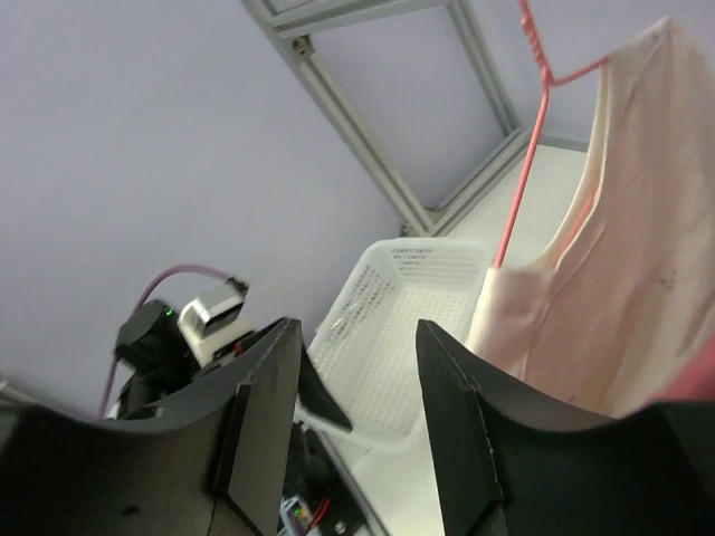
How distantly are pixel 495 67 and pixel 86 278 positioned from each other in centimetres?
84.3

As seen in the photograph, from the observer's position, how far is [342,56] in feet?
2.39

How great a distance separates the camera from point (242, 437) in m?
0.08

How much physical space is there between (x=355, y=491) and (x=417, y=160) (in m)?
0.62

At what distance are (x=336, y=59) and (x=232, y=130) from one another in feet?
0.69

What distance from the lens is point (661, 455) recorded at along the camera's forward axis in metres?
0.03

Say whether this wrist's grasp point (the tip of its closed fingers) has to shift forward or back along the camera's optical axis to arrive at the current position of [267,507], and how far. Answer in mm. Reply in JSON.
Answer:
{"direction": "back", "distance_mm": 47}

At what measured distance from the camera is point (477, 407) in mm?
78

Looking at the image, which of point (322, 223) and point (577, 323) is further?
point (322, 223)

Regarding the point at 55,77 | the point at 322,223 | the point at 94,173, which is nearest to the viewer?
the point at 55,77

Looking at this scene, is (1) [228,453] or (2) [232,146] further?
(2) [232,146]

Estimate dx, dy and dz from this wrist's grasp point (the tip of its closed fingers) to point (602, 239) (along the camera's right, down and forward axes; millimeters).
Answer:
(189, -45, 188)

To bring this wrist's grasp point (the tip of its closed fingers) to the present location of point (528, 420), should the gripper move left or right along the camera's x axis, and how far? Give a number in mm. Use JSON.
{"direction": "right", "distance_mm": 28}

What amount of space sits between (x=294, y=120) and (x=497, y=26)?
1.364 ft

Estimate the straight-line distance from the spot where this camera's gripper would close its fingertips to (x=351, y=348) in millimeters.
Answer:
654

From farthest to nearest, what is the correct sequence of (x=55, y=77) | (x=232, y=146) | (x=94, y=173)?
(x=232, y=146)
(x=94, y=173)
(x=55, y=77)

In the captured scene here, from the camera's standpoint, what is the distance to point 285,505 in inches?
27.62

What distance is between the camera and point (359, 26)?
722mm

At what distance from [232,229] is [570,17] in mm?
634

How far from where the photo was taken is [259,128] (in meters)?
0.70

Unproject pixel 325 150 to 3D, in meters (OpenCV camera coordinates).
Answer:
(-0.064, -0.216, 0.771)

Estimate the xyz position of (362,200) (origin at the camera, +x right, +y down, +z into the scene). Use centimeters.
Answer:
(0.1, -14.0, 84.9)

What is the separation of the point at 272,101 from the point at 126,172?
0.803 feet

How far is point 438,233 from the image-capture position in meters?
0.89

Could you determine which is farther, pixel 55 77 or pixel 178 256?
pixel 178 256

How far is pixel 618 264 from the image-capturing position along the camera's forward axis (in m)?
0.36

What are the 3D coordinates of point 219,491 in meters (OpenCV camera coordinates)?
(-0.022, 0.034, 0.068)
